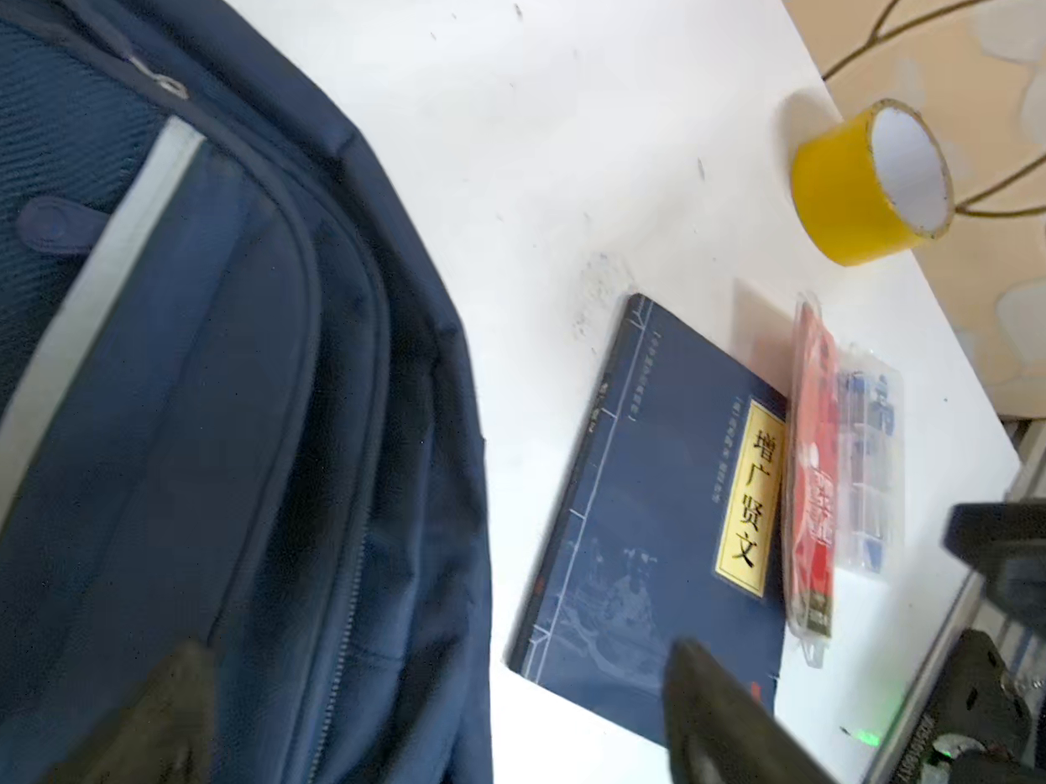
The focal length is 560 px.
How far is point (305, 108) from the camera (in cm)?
18.5
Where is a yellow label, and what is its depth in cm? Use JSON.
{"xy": [758, 475], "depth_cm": 31.1}
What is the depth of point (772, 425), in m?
0.323
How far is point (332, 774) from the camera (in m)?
0.157
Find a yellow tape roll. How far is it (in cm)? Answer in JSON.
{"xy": [870, 181], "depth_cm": 33.6}
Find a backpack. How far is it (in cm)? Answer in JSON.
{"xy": [65, 500], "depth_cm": 13.3}
